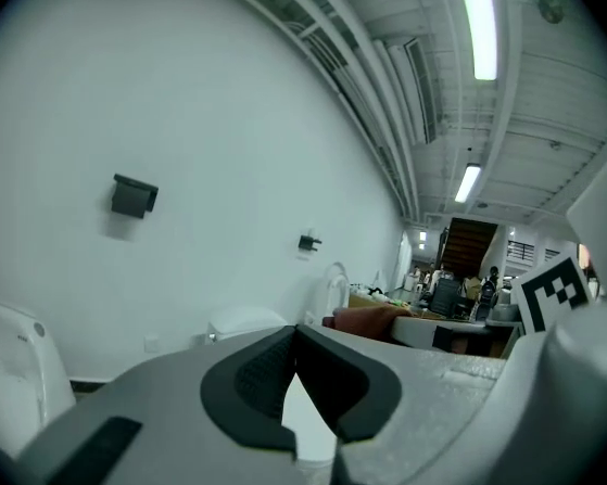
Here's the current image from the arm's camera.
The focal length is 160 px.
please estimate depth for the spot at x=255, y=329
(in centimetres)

68.1

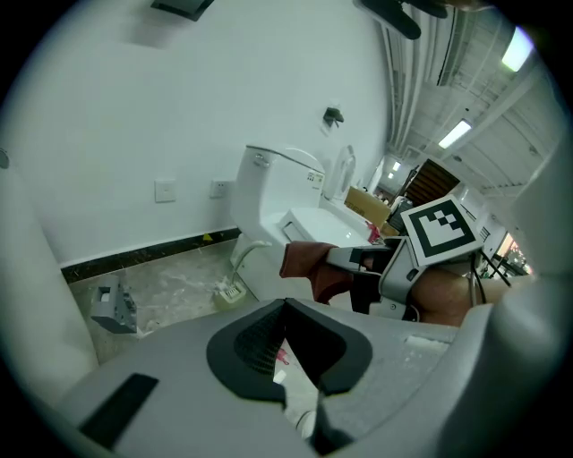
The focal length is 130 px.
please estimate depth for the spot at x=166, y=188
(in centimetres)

42.6

